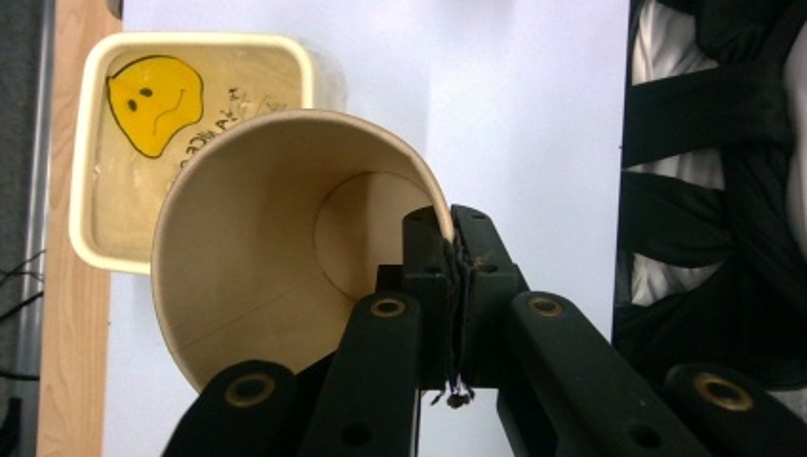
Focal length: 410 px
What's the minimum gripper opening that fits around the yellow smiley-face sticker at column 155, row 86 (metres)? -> ~0.068 meters.
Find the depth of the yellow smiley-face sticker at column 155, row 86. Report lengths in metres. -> ~0.305 meters.
